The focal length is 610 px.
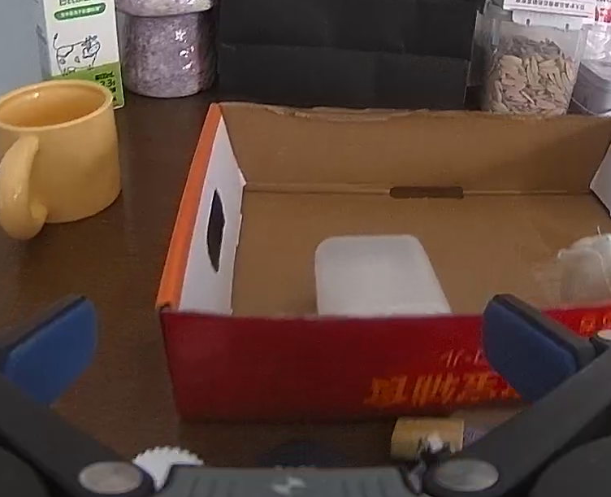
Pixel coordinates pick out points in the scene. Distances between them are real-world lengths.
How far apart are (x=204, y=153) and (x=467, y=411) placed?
0.214 meters

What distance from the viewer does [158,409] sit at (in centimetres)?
28.9

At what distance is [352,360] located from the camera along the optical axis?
0.835 ft

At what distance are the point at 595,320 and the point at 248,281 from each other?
0.677 ft

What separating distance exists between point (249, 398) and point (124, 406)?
2.69 inches

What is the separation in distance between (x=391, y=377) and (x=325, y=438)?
0.152 feet

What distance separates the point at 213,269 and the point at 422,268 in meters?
0.112

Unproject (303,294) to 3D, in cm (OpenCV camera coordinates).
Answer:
(-0.1, 2.8, 36.8)

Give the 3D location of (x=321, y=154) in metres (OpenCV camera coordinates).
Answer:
(0.012, -0.070, 0.449)

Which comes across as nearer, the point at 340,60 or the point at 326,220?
the point at 326,220

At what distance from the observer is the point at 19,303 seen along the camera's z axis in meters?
0.342

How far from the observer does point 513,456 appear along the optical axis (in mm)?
68

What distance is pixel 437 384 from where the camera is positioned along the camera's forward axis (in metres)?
0.269

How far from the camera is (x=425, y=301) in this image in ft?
0.990

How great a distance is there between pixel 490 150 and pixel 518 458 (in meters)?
0.414

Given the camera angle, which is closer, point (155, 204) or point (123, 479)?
point (123, 479)

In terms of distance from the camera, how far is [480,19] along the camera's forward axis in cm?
58.2

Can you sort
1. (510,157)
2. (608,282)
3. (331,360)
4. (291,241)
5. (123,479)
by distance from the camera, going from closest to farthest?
1. (123,479)
2. (331,360)
3. (608,282)
4. (291,241)
5. (510,157)

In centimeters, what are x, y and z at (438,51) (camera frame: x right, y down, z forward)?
(13.4, -19.3, 57.2)

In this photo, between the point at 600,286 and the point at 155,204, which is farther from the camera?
the point at 155,204

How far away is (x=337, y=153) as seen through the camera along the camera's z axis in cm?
44.9

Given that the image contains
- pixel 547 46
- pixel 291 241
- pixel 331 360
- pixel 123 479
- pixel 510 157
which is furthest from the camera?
pixel 547 46

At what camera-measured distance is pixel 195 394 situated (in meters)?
0.267
